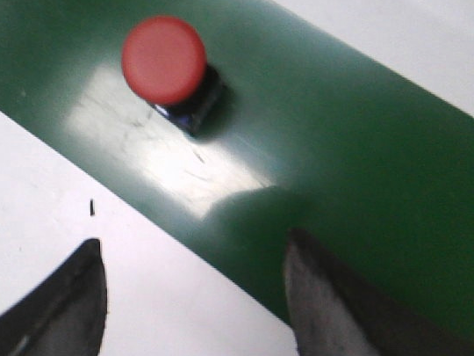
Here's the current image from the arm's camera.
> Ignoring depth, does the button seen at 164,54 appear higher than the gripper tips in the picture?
yes
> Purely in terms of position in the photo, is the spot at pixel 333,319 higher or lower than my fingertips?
lower
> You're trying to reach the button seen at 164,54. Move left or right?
left
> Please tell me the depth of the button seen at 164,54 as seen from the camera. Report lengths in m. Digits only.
0.146
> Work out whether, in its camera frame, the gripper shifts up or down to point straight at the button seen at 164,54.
up
